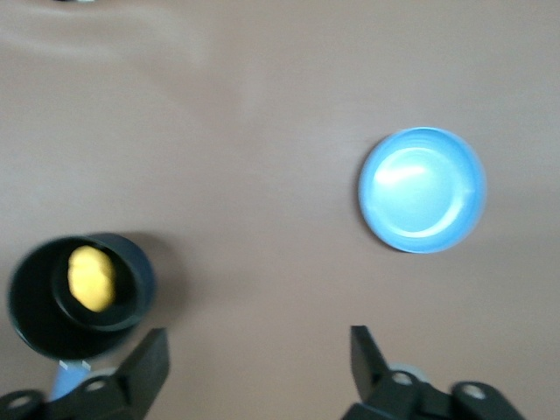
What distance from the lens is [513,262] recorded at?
0.566 metres

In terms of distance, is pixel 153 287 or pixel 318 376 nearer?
pixel 153 287

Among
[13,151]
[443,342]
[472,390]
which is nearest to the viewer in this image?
[472,390]

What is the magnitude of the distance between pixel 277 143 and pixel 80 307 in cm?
39.4

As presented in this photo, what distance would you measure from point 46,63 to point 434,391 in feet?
2.067

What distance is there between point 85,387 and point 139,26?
1.801 ft

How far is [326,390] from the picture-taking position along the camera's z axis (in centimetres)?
55.3

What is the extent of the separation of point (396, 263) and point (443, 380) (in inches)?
8.51

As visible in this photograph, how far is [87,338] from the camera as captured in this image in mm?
493

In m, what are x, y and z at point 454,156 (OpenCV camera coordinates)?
(0.275, -0.088, 0.537)

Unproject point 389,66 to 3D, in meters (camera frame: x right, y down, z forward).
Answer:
(0.172, -0.231, 0.538)

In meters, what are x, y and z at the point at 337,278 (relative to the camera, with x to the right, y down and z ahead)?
(0.089, 0.109, 0.547)

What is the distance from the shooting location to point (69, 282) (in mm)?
513

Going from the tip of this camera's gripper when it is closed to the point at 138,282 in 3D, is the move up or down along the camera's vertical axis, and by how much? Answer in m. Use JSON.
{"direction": "down", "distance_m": 0.033}

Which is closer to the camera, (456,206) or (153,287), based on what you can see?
(153,287)

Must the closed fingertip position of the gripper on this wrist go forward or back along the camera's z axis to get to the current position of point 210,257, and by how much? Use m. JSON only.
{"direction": "forward", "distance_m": 0.369}

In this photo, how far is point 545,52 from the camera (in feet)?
1.815

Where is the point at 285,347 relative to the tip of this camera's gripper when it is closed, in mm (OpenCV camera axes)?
(17, 161, 382)

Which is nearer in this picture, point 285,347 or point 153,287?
point 153,287

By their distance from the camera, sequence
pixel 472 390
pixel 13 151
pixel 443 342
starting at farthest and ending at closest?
pixel 443 342 > pixel 13 151 > pixel 472 390

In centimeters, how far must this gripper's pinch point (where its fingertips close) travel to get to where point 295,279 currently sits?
38.3

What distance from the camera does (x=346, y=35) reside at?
53.1 centimetres

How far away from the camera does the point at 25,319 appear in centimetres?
44.7

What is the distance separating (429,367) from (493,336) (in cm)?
12.3

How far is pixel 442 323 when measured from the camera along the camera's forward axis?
56.1 cm

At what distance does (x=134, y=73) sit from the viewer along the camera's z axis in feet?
1.682

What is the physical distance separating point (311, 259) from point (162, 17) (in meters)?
0.440
